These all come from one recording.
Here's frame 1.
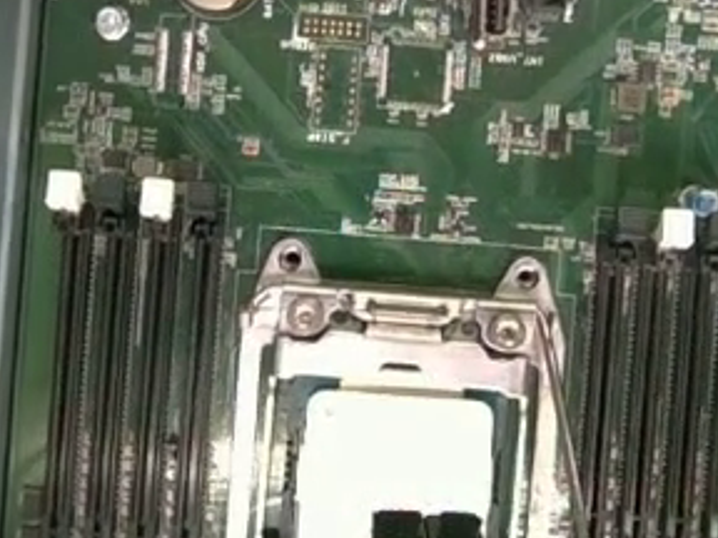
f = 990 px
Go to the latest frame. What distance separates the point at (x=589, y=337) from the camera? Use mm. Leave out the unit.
235
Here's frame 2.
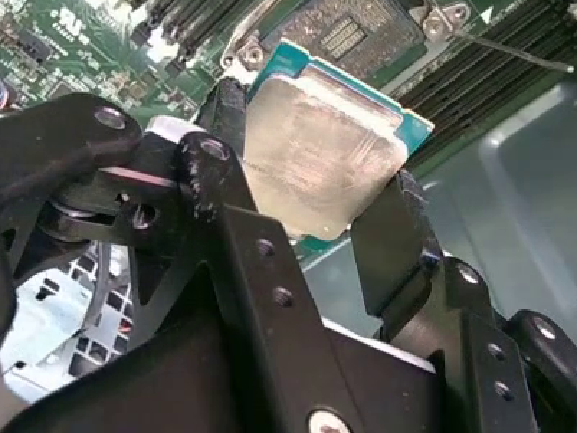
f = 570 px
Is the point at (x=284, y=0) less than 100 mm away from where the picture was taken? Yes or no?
No
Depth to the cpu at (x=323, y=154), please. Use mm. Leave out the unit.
144
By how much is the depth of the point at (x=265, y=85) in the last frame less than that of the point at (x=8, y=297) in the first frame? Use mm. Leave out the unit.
96
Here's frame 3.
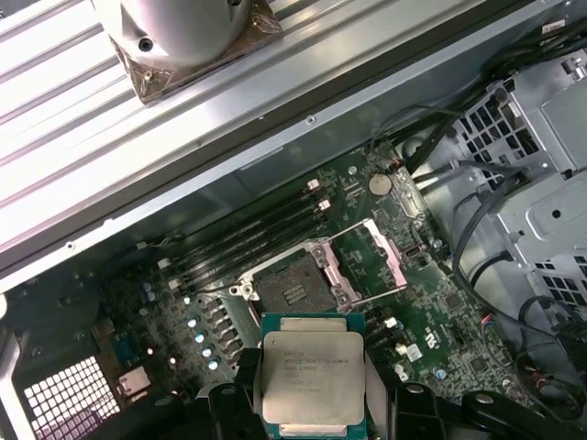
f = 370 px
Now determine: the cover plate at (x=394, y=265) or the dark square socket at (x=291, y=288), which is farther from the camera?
dark square socket
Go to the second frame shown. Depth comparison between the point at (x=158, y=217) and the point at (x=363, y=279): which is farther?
point at (x=363, y=279)
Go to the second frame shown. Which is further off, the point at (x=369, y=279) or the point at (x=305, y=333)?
point at (x=369, y=279)
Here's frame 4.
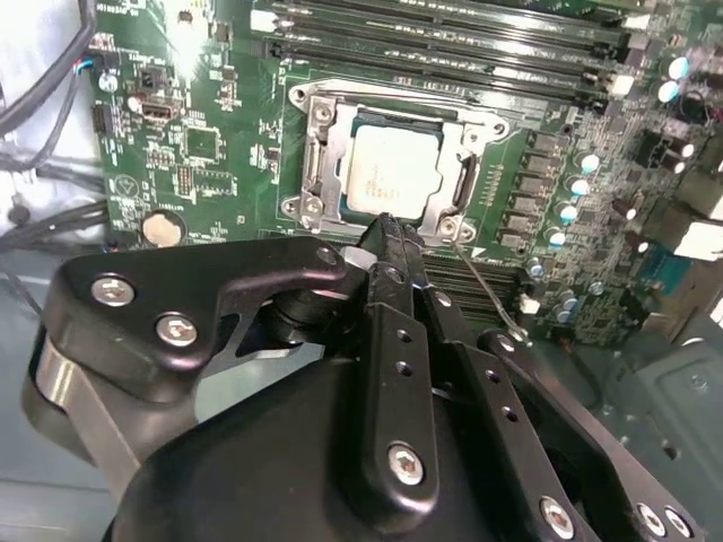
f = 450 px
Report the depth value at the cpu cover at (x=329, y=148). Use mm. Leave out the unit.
209
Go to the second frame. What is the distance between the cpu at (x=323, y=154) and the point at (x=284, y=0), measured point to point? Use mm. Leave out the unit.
135
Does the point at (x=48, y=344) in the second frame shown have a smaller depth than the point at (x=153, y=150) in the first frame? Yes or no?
No
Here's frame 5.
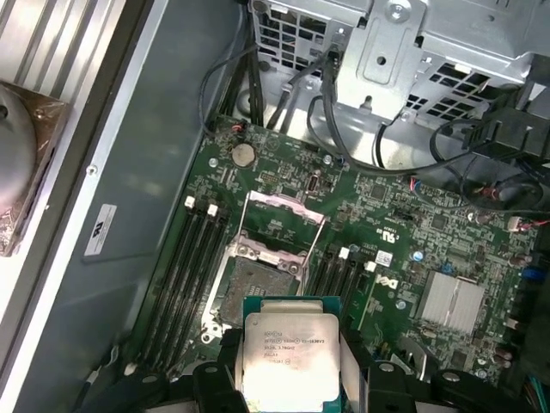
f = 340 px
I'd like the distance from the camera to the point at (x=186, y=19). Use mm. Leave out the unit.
192
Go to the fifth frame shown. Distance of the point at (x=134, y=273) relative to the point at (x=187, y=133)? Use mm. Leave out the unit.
116
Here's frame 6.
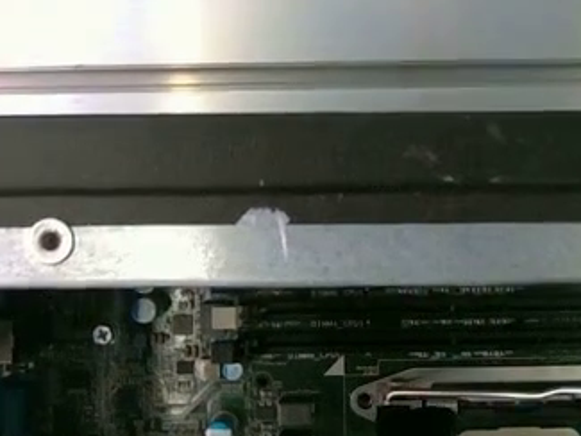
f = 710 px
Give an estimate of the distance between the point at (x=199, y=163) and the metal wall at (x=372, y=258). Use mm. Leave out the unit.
21
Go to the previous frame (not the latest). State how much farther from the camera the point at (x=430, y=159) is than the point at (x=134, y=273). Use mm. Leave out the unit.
50
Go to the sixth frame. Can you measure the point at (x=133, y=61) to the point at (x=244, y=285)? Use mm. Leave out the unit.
196
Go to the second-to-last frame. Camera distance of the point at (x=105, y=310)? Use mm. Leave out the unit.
237
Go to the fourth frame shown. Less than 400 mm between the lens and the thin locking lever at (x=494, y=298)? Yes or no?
Yes
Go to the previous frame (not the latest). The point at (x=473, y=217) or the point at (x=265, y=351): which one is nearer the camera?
point at (x=265, y=351)
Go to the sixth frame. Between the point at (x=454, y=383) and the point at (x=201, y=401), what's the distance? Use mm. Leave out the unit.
80
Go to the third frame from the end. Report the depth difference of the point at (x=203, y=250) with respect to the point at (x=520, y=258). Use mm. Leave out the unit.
-155
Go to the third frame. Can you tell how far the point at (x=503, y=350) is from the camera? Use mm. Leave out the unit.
318
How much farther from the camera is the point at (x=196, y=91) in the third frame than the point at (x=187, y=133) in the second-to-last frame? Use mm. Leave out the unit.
96
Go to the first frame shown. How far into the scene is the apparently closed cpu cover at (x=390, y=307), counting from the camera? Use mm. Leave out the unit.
229
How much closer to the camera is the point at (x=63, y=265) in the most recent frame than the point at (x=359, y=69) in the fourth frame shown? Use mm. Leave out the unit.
117
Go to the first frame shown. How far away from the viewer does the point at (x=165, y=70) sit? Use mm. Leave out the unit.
230
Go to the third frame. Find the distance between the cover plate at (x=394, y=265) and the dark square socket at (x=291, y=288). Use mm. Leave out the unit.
95
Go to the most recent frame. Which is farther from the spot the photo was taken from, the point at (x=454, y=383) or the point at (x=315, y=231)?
point at (x=454, y=383)
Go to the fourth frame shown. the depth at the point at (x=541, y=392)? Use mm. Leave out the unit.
102
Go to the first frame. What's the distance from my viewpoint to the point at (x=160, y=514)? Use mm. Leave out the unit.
239
